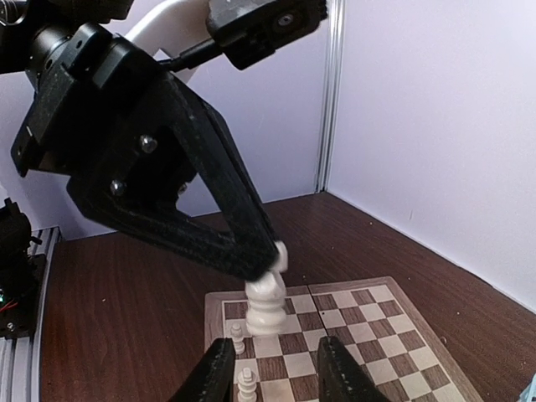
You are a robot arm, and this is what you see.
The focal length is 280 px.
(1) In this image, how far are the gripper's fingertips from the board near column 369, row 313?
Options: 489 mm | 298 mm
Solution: 298 mm
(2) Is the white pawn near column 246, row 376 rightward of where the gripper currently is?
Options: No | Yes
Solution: No
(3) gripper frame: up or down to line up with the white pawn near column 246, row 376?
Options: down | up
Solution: down
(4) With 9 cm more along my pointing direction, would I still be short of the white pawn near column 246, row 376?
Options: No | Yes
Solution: No
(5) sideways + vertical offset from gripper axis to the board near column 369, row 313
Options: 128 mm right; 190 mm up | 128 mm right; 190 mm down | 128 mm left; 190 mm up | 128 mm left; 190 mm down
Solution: 128 mm right; 190 mm down
